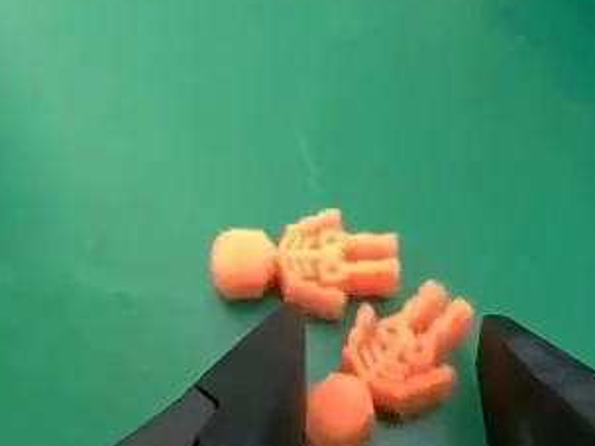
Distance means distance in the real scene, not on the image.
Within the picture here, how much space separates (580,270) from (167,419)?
97mm

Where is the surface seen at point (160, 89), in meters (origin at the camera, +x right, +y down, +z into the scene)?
(-0.034, -0.034, 0.164)

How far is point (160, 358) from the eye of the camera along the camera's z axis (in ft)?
0.412

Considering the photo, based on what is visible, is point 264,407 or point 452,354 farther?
point 452,354

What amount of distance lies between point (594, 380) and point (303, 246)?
63mm

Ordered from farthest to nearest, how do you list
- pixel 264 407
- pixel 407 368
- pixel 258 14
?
1. pixel 258 14
2. pixel 407 368
3. pixel 264 407

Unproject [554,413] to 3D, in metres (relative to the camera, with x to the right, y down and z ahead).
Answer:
(0.030, 0.022, 0.072)

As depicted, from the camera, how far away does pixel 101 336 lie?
0.423 feet

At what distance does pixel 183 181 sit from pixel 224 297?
33 mm

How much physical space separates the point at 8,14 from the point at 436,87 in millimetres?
116

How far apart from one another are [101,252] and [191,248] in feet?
0.064

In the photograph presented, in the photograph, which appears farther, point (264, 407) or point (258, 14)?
point (258, 14)

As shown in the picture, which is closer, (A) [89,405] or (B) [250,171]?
(A) [89,405]

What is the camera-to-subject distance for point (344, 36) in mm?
172

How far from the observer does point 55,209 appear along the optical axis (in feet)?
0.476

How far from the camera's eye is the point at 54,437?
11.8 cm

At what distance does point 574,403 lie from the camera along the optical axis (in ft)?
0.230

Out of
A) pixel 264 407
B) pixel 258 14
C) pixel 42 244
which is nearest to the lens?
pixel 264 407

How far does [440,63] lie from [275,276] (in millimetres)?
77

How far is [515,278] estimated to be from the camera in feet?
0.429

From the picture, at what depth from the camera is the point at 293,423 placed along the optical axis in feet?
0.287

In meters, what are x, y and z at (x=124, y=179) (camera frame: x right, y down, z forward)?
(-0.040, -0.010, 0.149)

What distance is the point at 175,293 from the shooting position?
0.133m
